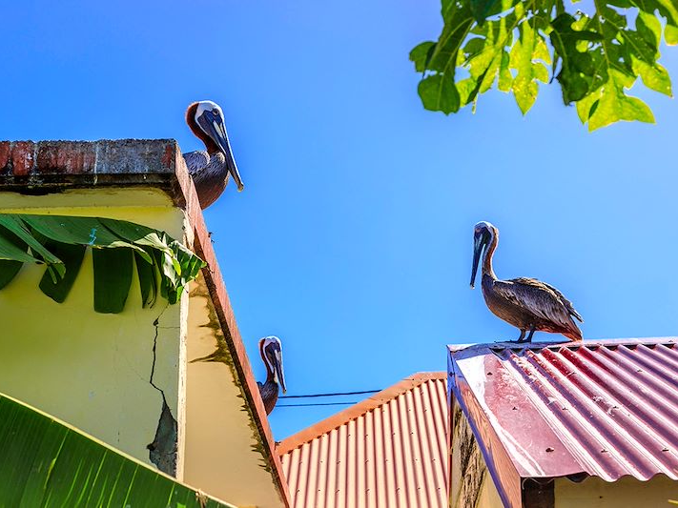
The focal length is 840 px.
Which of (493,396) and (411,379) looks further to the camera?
(411,379)

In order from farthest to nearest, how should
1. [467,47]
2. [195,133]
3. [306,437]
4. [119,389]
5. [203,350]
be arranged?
[306,437]
[195,133]
[203,350]
[119,389]
[467,47]

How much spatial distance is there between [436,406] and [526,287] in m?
2.46

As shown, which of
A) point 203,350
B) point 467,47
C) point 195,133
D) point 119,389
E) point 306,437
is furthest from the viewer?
point 306,437

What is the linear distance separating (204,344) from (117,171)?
1192mm

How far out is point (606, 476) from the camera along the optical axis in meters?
3.84

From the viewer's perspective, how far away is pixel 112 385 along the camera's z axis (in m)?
3.07

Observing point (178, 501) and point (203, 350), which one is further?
point (203, 350)

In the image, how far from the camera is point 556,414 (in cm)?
486

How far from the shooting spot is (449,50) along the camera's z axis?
1762 mm

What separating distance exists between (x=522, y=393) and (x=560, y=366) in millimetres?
1036

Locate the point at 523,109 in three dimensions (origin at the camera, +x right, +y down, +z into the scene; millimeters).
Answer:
(466, -367, 2108)

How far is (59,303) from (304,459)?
6.40m

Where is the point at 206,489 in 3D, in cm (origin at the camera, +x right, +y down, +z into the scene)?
(-89, 158, 563)

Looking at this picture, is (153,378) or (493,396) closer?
(153,378)

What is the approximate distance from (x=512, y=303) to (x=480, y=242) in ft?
5.60

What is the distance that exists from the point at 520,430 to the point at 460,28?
3.24 m

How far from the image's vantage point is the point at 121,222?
303cm

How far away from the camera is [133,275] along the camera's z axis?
121 inches

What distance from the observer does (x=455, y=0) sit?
5.58ft

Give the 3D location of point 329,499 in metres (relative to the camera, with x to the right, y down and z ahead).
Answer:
(-0.09, 2.27, 7.70)

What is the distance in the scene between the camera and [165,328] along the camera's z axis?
3140 millimetres

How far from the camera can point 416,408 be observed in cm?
1028
